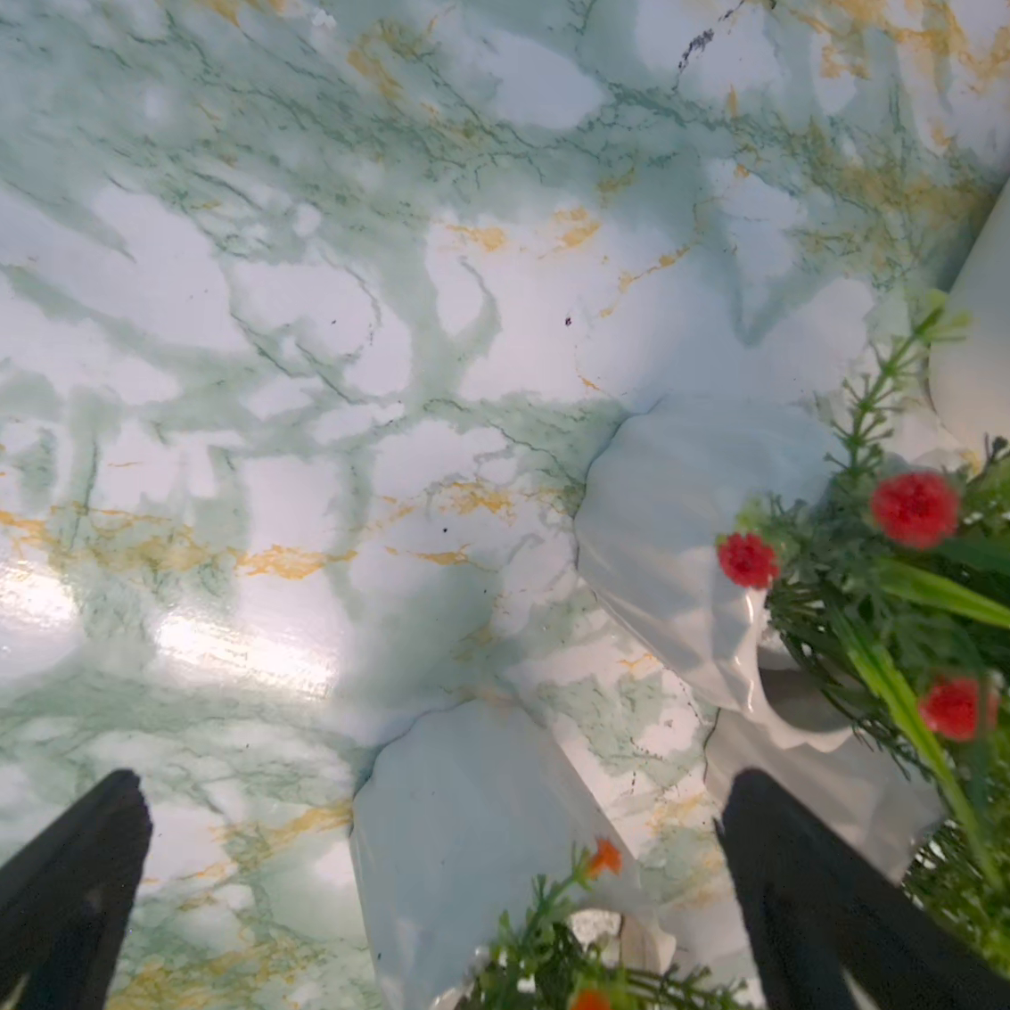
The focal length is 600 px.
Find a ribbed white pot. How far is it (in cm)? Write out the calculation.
Location: (476, 809)
Edge pixels: (359, 892), (610, 824)
Apparent size = √((610 − 359)² + (892 − 824)²) = 260 px
Real size ≈ 8.4 cm
Distance from the camera = focal length × real size ÷ apparent size = 600 × 8.4 ÷ 260 = 19.4 cm
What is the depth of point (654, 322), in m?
0.22
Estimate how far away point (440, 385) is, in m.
0.20
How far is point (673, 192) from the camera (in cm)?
21.0
